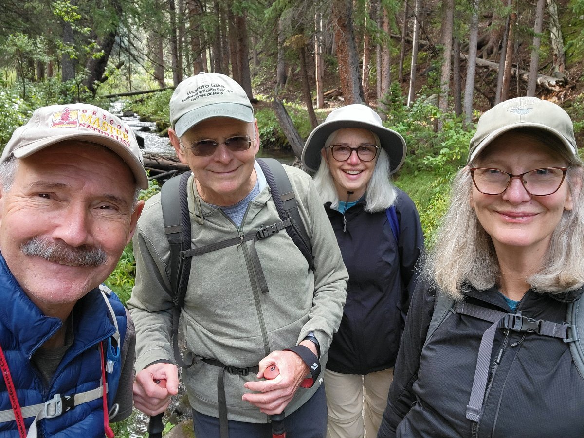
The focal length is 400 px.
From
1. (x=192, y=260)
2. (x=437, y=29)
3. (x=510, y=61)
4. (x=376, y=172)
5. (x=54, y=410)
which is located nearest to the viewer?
(x=54, y=410)

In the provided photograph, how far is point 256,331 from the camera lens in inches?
76.4

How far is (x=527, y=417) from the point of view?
131 centimetres

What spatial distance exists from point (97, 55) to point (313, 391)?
10476mm

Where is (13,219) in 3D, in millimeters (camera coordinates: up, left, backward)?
(-2, 853, -1220)

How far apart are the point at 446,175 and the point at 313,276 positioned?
5492 millimetres

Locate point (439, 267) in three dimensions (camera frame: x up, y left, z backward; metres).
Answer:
(-0.21, -0.63, -1.70)

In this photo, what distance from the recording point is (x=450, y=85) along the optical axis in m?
16.8

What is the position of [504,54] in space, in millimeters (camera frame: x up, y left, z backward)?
(5728, -7403, -13828)

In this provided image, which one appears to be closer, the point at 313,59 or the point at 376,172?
the point at 376,172

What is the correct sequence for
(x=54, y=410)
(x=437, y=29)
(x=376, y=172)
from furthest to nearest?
1. (x=437, y=29)
2. (x=376, y=172)
3. (x=54, y=410)

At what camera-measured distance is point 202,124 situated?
5.99 feet

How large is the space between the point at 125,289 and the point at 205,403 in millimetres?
3044

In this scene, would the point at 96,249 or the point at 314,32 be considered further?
the point at 314,32

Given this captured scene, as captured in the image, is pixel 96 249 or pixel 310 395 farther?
pixel 310 395

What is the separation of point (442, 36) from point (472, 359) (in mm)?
11389

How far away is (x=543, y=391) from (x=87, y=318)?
1543 millimetres

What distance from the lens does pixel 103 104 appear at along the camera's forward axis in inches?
458

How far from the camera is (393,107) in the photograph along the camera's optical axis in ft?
29.2

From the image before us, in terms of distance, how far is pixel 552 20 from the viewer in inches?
578

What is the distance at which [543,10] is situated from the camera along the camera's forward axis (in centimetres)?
1439

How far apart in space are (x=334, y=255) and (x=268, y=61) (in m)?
8.70

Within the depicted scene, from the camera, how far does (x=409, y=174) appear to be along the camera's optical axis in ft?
25.1
